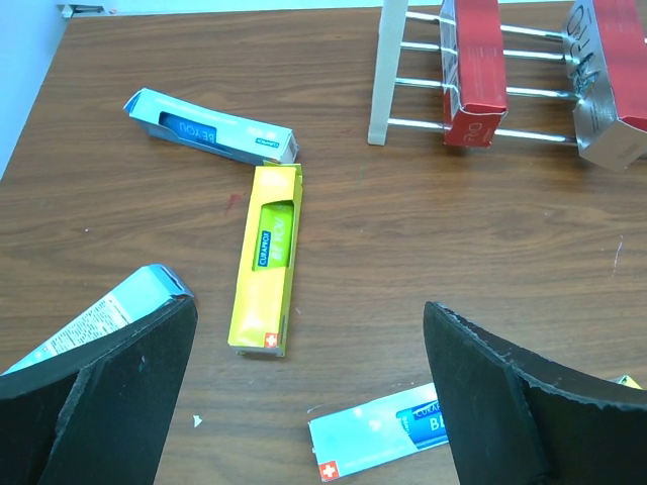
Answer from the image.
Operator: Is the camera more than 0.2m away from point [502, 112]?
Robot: Yes.
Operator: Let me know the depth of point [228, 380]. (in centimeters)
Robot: It's about 29.9cm away.
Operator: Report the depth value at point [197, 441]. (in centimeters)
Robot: Around 28.0cm.
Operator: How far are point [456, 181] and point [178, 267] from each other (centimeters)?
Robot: approx 26.9cm
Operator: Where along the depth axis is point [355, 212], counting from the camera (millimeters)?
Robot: Point [355, 212] sits about 365mm away.
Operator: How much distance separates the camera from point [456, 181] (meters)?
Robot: Somewhere near 0.380m.
